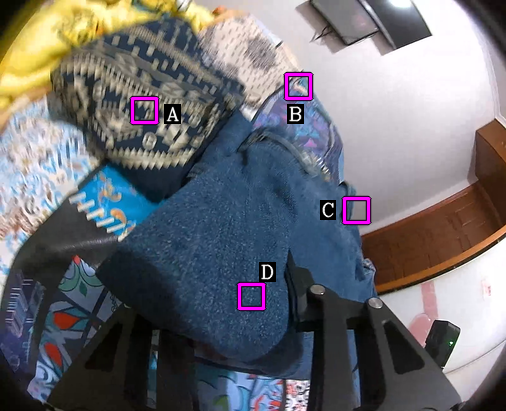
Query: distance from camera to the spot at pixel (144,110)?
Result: 13.5 centimeters
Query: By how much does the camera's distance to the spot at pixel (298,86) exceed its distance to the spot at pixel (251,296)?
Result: 41.9 centimeters
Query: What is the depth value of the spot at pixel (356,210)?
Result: 194.1 centimeters
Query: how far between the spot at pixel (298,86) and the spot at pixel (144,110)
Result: 49.9 centimeters
